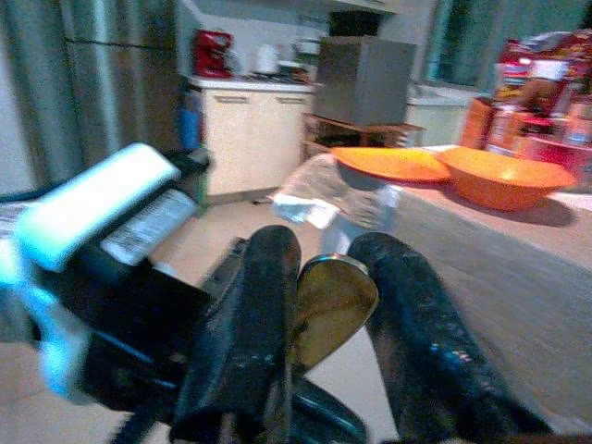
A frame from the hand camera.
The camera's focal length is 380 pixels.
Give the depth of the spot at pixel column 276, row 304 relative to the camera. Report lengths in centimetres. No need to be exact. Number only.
7

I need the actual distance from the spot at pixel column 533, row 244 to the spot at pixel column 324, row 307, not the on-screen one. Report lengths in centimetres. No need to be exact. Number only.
45

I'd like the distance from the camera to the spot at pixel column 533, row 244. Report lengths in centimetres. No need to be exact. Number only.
45

